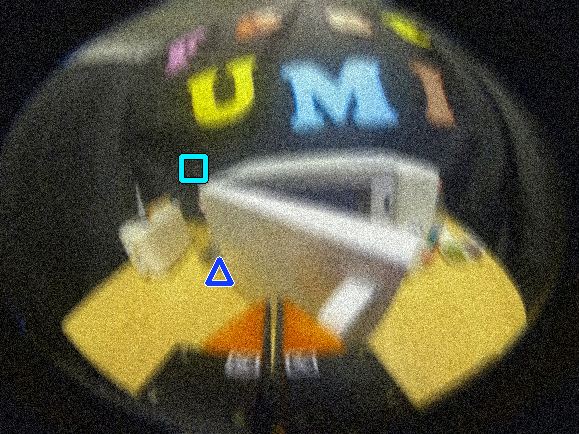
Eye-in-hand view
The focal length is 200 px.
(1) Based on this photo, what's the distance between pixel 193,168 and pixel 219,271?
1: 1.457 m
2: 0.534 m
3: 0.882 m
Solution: 2
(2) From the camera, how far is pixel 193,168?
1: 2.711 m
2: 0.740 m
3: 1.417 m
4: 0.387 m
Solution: 2
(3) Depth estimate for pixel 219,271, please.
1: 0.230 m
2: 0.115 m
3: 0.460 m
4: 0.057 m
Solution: 3
